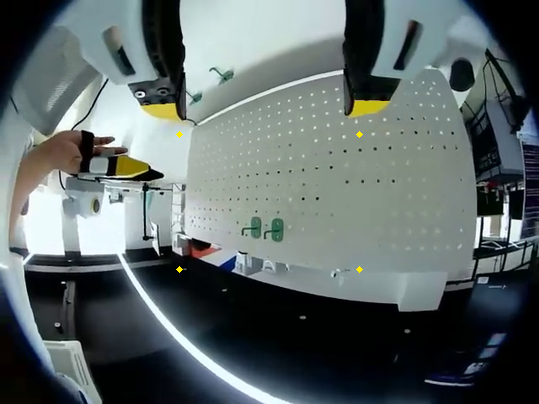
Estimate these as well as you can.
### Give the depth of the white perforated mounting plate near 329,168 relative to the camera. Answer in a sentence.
That's 28.3 centimetres.

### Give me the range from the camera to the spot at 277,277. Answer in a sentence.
It's roughly 311.0 centimetres from the lens.

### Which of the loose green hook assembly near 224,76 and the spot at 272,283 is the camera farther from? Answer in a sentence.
My answer is the spot at 272,283.

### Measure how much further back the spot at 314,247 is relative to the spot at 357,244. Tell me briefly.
4.2 centimetres farther.

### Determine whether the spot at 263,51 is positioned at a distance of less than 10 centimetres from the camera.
no

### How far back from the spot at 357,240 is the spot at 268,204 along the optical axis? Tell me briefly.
By about 10.1 centimetres.

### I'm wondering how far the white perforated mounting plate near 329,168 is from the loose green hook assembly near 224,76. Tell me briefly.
Just about 28.3 centimetres.

